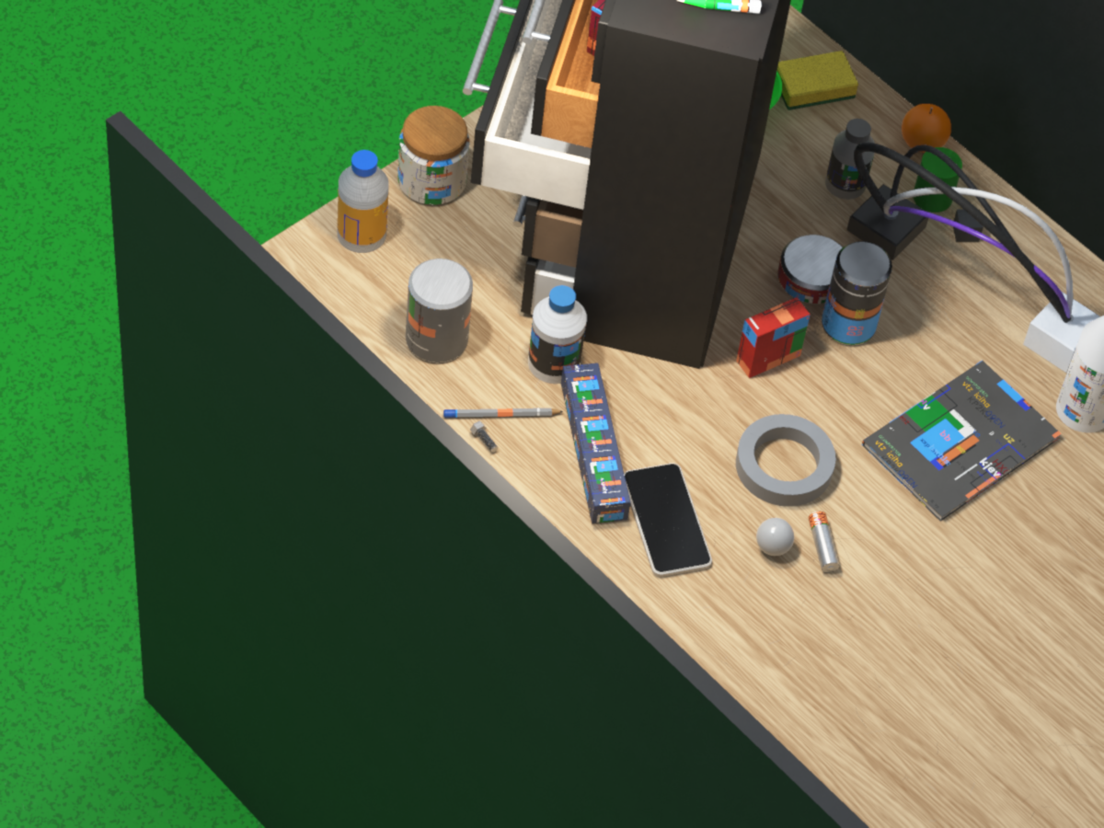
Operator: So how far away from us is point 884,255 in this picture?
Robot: Approx. 11.6 feet
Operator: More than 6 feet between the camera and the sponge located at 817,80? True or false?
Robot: True
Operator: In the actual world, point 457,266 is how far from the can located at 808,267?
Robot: Approx. 1.4 feet
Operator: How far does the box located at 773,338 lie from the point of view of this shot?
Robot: Approx. 11.6 feet
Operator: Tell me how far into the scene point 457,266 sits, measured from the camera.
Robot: Approx. 11.5 feet
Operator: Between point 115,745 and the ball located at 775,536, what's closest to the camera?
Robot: The ball located at 775,536
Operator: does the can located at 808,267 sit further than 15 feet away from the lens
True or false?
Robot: False
